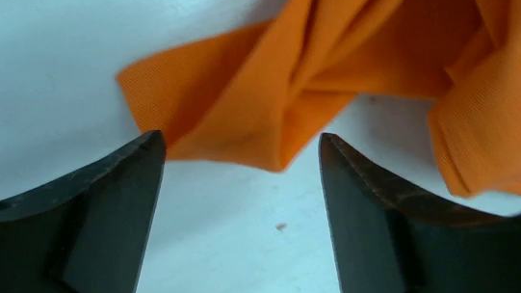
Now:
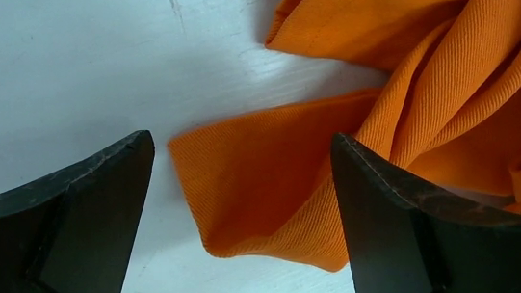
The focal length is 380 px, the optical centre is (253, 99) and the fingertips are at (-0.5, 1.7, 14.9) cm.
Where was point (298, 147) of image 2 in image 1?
[233, 69]
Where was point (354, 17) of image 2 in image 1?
out of view
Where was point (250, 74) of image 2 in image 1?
[180, 9]
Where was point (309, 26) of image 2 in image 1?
out of view
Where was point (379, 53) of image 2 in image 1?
out of view
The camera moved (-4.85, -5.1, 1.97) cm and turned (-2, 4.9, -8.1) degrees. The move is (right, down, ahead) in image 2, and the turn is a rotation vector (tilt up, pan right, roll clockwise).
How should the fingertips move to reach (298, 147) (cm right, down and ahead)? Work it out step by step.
In image 1: (233, 69)
Lens distortion: small
Without the rotation = (233, 69) rotated by (2, -4.9, 8.1) degrees = (206, 50)
Shift in y = 50 − 147 = -97 px
Pixels from centre = 50 − 99 = -49 px
Depth = (focal length × move down − pixels from centre × move ahead) ÷ shift = (380 × (-5.1) − (-49) × 1.97) ÷ (-97) = (-1938 − (-96.53)) ÷ (-97) = -1841.47 ÷ (-97) = 19.0 cm
Right of the camera = (x − centre x) × depth ÷ focal length = (298 − 253) × 19.0 ÷ 380 = 2.2 cm
Down from the camera = (y − centre y) × depth ÷ focal length = (147 − 99) × 19.0 ÷ 380 = 2.4 cm
Offset = (right, down, depth) − fingertips = (2.2, 2.4, 19.0) − (-0.5, 1.7, 14.9) = (2.7, 0.7, 4.1) cm
Between the fingers? no
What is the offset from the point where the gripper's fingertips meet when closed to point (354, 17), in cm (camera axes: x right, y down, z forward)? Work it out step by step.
In image 1: out of view, so can't triangulate
Depth ≈ 17.3 cm
Right of the camera = (x − centre x) × depth ÷ focal length = (354 − 253) × 17.3 ÷ 380 = 4.6 cm
Down from the camera = (y − centre y) × depth ÷ focal length = (17 − 99) × 17.3 ÷ 380 = -3.7 cm
Offset = (right, down, depth) − fingertips = (4.6, -3.7, 17.3) − (-0.5, 1.7, 14.9) = (5.1, -5.4, 2.4) cm
Between the fingers? no
